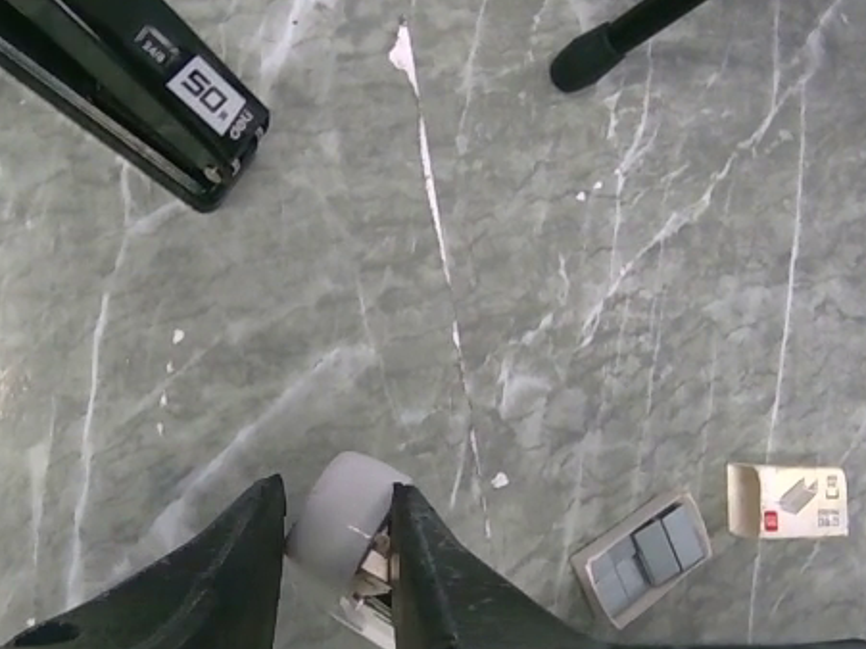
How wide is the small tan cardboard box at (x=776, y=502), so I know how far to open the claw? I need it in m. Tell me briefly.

The width of the small tan cardboard box at (x=776, y=502) is 0.030 m.

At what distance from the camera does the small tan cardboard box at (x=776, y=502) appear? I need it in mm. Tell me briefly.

The range from the camera to the small tan cardboard box at (x=776, y=502) is 316 mm.

